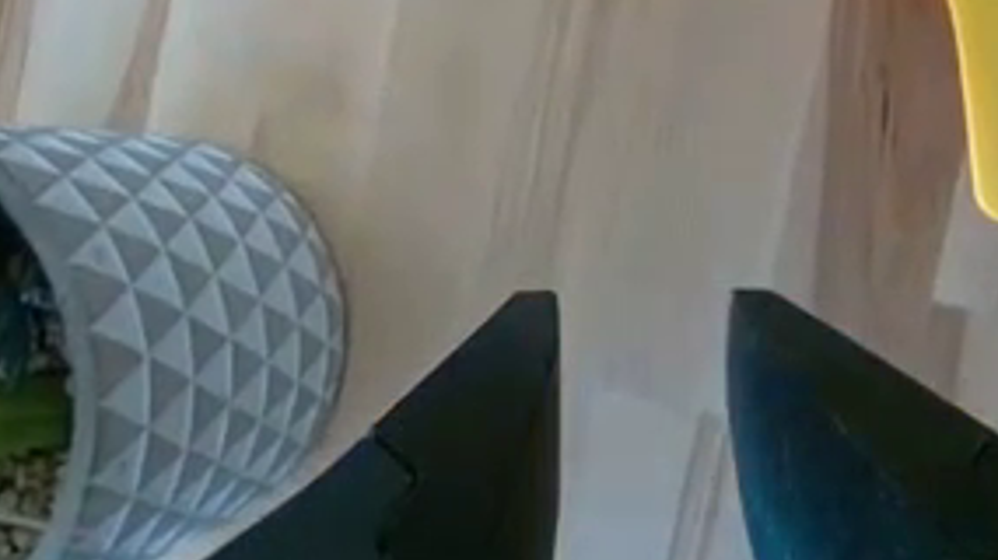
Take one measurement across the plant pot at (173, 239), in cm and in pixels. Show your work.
Real span ≈ 11.9 cm
Opposite edges: (52, 127), (224, 518)
Span in the image = √((224 - 52)² + (518 - 127)²) = 427 px
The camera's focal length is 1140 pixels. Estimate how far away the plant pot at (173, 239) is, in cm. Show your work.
Distance = focal length · real span / span in the image = 1140 · 11.9 / 427 = 31.8 cm
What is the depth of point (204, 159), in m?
0.349
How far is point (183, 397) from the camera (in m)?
0.282
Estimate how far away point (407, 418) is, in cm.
7.6
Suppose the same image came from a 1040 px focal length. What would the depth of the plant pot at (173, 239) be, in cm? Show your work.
Distance = focal length · real span / span in the image = 1040 · 11.9 / 427 = 29.0 cm
